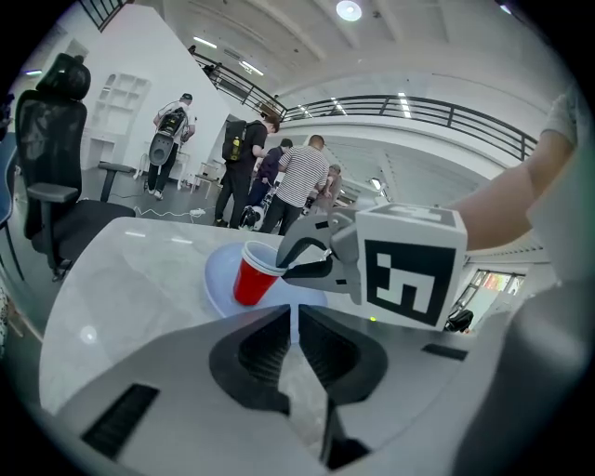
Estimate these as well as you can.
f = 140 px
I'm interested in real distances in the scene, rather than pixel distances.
(1) dist the point at [348, 269] to the point at [218, 203]?
Solution: 6.7 feet
(2) Let me know how far beyond the point at [244, 151] the point at [314, 112] sits along the viewing direction.
Solution: 6.0 feet
(3) By what amount is the point at [218, 203] deeper than the point at [316, 144]?
Solution: 1.4 feet
